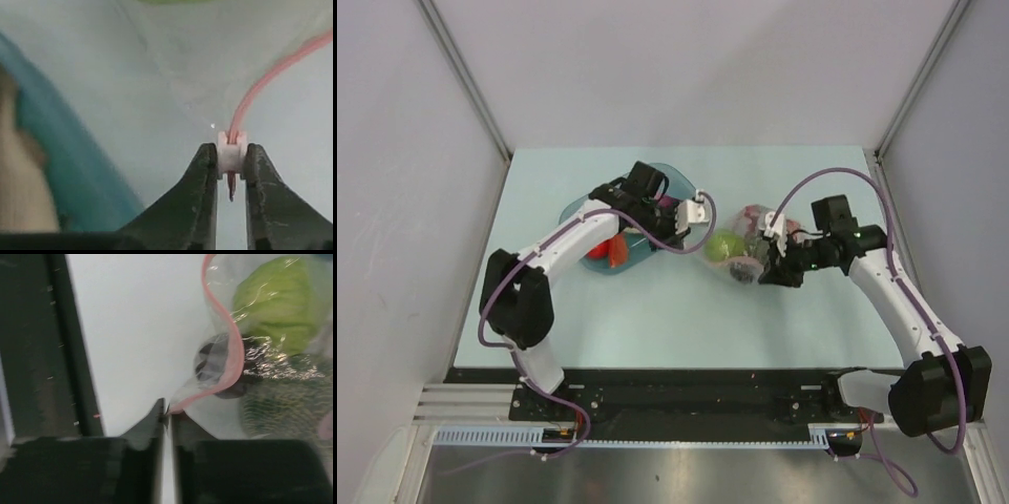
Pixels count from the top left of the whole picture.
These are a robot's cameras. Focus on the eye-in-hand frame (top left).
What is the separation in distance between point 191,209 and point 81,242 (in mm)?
59

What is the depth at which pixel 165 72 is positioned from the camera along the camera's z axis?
26.4 cm

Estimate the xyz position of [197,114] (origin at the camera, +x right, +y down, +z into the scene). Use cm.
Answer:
(1.8, -0.7, 26.7)

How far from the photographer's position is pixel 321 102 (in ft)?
0.853

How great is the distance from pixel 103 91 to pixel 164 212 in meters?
0.203

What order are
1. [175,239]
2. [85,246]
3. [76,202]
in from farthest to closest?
[76,202] > [175,239] > [85,246]

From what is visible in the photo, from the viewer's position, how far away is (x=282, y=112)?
0.871ft

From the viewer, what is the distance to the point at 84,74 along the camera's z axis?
0.289m

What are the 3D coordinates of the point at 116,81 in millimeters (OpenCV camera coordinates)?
(-30, -27, 285)

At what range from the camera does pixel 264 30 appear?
0.234 metres

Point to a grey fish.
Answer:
[6,176]

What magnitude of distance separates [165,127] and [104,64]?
0.053 meters

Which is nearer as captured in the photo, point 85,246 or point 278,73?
point 85,246

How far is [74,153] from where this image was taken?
10.73 inches

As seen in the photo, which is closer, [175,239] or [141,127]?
[175,239]

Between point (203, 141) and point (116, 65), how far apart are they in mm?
70

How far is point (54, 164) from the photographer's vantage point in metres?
0.272

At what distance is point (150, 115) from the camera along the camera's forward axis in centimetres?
28.4
